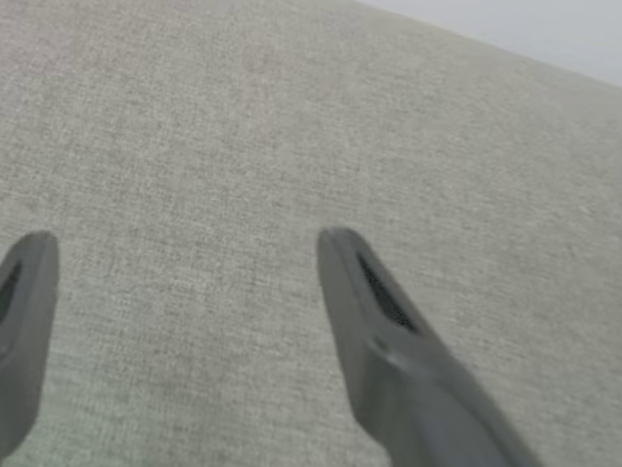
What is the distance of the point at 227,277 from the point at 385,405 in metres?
0.108

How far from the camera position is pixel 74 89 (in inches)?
8.69

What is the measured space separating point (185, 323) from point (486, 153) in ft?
0.508

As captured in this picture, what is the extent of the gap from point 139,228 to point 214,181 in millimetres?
34

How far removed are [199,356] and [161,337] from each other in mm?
11

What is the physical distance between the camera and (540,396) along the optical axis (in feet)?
0.652

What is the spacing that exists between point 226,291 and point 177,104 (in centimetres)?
8.4

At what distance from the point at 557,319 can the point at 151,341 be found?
5.02 inches

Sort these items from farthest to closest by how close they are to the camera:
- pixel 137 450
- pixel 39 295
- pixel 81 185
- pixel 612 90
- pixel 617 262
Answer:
pixel 612 90
pixel 617 262
pixel 81 185
pixel 137 450
pixel 39 295

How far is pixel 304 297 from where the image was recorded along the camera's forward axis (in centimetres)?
19.2

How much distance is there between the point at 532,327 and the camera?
0.215 metres

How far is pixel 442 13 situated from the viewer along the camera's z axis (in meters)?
0.540

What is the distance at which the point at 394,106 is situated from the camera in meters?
0.278

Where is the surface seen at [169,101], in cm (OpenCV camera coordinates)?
(-5.2, -4.8, 23.2)

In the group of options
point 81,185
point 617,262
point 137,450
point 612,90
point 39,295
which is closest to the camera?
point 39,295

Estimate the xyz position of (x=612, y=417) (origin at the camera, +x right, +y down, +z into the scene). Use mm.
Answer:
(81, 50, 203)

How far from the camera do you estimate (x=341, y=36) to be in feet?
1.029

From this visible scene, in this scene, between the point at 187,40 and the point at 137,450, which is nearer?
the point at 137,450

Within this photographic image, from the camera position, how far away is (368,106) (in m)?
0.271

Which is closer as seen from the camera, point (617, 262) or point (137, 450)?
point (137, 450)

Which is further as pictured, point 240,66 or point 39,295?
point 240,66

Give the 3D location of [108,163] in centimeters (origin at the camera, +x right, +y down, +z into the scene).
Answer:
(-6.4, -2.2, 20.1)

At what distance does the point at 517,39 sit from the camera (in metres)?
0.559
